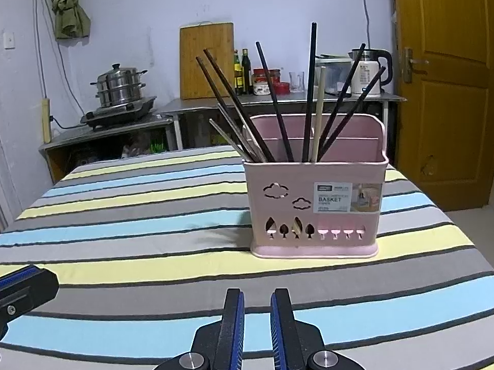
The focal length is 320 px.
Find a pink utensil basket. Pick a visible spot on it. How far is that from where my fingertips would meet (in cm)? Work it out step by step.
Where the fingertips would meet: at (256, 307), depth ~ 12.9 cm
Pink utensil basket: at (323, 208), depth ~ 30.9 cm
Ahead = object depth - fingertip depth = 30.9 - 12.9 = 18.0 cm
Right of the fingertips ~ 6.7 cm
Down from the fingertips ~ -4.8 cm
Straight-line distance = sqrt(ahead**2 + right**2 + down**2) = sqrt(18.0**2 + 6.7**2 + (-4.8)**2) = 19.8 cm
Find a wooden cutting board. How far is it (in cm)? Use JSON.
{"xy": [215, 38], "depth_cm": 148.5}
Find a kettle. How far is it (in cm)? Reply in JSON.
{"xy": [371, 63], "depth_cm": 121.9}
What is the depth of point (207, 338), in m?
0.09
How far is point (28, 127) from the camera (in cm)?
116.6
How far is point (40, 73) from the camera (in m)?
1.21
